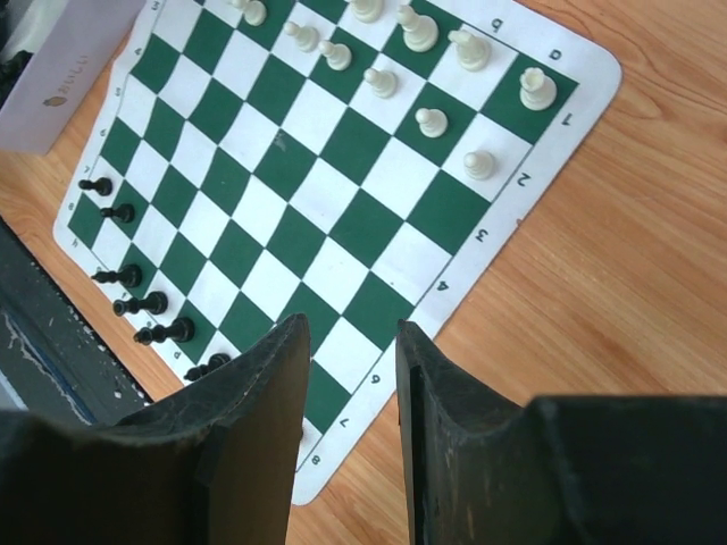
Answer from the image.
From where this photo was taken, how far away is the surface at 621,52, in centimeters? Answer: The z-distance from the camera to the surface at 621,52 is 23.9 centimeters.
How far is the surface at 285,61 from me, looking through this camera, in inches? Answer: The surface at 285,61 appears at a camera distance of 12.8 inches.
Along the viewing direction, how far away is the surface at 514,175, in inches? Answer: From the viewpoint of this photo, the surface at 514,175 is 10.4 inches away.
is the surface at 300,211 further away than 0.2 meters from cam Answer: Yes
